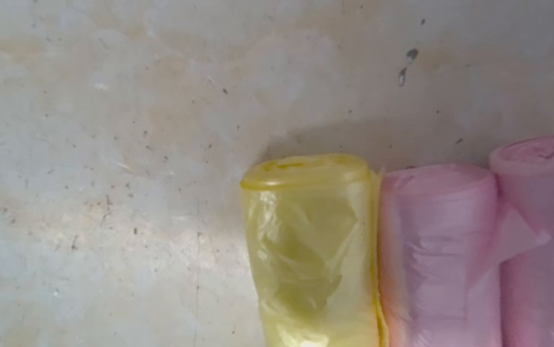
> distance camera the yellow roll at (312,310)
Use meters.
I'd estimate 0.12 meters.
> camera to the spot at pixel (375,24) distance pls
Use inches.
Around 5 inches.
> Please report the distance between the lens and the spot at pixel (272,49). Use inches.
Looks like 5 inches.
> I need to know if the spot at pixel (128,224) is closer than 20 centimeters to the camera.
Yes.
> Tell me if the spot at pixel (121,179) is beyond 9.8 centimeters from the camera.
Yes.
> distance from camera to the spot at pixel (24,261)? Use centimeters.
15 centimeters from the camera.
